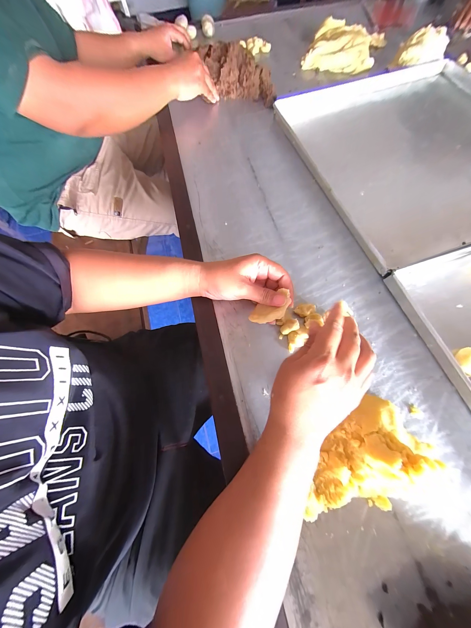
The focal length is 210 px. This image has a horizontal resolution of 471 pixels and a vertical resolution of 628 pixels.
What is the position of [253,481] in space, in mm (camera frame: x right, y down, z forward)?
(18, 171, 209)

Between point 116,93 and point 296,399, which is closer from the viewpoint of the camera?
point 296,399

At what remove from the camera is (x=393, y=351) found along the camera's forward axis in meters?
0.318

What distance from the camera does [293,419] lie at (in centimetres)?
21.2

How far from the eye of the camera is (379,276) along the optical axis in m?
0.363

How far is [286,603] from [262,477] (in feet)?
0.508

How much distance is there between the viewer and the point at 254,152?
19.40 inches

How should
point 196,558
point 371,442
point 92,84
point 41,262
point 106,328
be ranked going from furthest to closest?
point 106,328 → point 92,84 → point 41,262 → point 371,442 → point 196,558

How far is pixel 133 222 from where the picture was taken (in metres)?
0.654

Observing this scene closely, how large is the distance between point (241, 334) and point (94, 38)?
1003mm

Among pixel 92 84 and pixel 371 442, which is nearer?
pixel 371 442

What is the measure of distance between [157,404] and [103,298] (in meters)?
0.209

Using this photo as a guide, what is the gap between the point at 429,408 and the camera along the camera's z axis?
0.942ft

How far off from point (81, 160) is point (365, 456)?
0.868 meters

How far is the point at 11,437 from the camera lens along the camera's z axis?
0.578ft

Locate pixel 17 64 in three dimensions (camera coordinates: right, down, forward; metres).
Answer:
(-0.334, -0.383, 0.315)

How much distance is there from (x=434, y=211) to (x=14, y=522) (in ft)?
2.344

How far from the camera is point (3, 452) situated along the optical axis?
17.0 cm

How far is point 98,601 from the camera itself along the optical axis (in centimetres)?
29.6

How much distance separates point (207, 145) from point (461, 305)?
2.009ft

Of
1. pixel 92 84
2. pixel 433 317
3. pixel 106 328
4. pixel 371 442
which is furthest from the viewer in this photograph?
pixel 106 328

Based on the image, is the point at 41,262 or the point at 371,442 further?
the point at 41,262

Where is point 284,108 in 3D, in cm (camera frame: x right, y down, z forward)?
(12.7, -52.7, 52.6)
